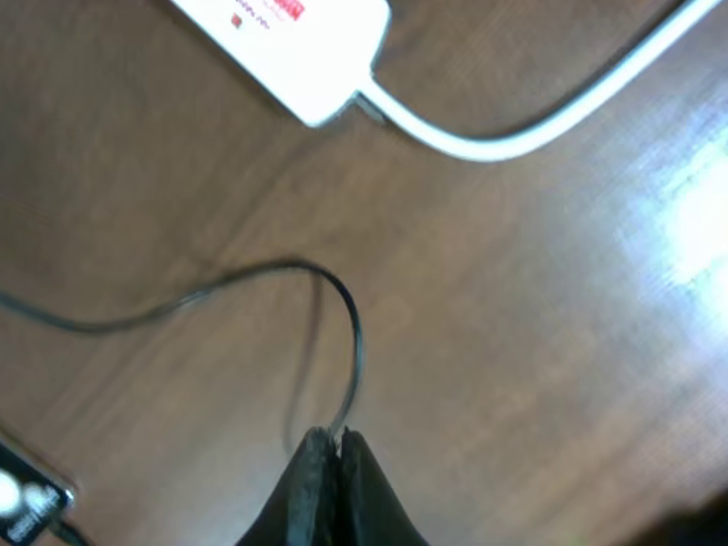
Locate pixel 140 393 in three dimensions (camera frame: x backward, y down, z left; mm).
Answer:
(-315, 78, 145)

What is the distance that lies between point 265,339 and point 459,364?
117 millimetres

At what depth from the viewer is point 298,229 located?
28.3 cm

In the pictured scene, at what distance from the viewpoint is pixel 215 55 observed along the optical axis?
262mm

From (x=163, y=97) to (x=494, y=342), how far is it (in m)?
0.234

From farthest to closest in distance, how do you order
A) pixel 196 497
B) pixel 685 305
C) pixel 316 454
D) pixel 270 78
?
pixel 196 497, pixel 685 305, pixel 270 78, pixel 316 454

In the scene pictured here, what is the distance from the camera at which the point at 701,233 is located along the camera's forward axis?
0.897ft

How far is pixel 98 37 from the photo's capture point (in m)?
0.262

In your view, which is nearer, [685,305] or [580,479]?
[685,305]

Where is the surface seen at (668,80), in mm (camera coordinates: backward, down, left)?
(-255, -97, -153)

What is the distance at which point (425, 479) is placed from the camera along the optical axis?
320 mm

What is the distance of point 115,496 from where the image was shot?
0.336 metres

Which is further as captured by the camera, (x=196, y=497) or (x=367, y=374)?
(x=196, y=497)

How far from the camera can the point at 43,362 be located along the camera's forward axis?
0.313 metres

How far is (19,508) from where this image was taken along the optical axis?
0.335 metres

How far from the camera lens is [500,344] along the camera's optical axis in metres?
0.295

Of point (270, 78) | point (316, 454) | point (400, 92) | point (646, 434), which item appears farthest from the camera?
point (646, 434)

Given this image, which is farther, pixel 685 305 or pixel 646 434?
pixel 646 434

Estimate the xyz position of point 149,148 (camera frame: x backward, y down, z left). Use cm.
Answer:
(-27.6, -7.1, 12.2)

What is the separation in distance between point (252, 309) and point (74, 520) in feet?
0.707

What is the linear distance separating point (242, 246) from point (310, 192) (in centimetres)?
5.1

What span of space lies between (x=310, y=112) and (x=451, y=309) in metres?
0.134

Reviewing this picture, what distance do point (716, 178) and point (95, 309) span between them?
0.360 m
